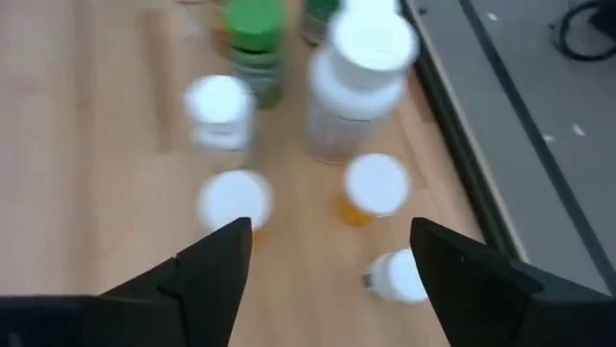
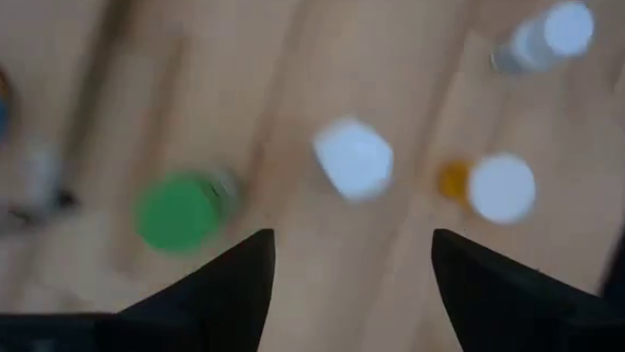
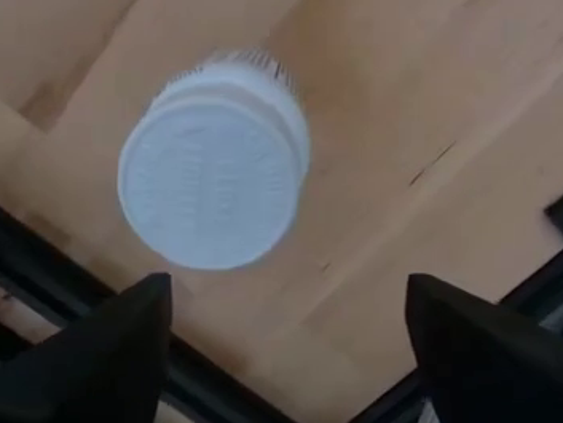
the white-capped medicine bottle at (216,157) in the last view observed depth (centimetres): 12.6
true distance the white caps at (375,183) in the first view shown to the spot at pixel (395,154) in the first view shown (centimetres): 12.6
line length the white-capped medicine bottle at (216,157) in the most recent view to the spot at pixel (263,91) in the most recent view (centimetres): 2.4
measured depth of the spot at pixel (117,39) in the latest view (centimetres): 20.4
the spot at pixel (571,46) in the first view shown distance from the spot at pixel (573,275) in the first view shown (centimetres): 116.1
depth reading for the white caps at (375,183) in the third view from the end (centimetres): 21.8
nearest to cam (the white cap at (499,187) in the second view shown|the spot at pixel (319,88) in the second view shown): white cap at (499,187) in the second view shown
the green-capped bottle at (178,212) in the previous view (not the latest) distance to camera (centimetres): 20.2
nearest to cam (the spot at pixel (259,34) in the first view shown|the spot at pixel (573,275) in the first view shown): spot at pixel (259,34) in the first view shown
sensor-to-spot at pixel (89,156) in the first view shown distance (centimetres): 32.2
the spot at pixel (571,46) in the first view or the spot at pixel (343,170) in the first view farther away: spot at pixel (571,46) in the first view
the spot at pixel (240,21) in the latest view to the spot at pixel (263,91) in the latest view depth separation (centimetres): 6.8
